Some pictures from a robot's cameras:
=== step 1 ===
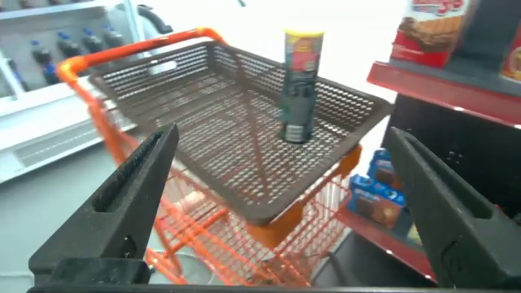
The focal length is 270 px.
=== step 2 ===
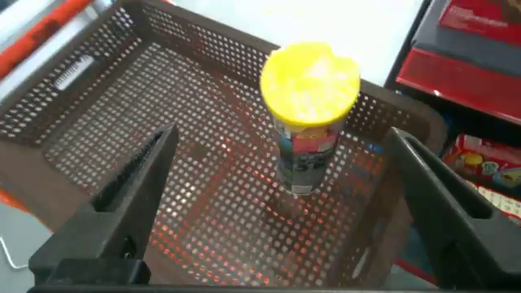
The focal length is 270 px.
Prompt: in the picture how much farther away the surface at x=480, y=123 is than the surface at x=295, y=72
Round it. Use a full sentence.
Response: Subtracting the depth of the surface at x=295, y=72 from that of the surface at x=480, y=123 gives 11 cm.

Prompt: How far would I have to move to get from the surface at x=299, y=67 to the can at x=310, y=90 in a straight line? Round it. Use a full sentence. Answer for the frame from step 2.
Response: As the crow flies, the surface at x=299, y=67 to the can at x=310, y=90 is 2 cm.

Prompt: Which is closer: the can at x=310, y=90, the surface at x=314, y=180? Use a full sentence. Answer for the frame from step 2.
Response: The can at x=310, y=90 and the surface at x=314, y=180 differ in depth, and the closer of them is the can at x=310, y=90.

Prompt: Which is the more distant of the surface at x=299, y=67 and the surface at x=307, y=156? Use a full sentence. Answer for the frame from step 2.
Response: Of the pair the surface at x=299, y=67 and the surface at x=307, y=156, the one farther out is the surface at x=307, y=156.

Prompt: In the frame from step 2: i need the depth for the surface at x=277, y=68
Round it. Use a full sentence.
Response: Relative to the camera, the surface at x=277, y=68 sits at a depth of 20 cm.

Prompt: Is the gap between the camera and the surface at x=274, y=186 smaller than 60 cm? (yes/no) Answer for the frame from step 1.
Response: Yes.

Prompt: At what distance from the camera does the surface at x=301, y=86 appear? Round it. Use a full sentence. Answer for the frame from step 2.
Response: The surface at x=301, y=86 sits 20 cm from the camera.

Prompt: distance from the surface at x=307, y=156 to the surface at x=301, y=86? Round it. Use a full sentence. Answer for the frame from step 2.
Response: From the surface at x=307, y=156 to the surface at x=301, y=86 it is 7 cm.

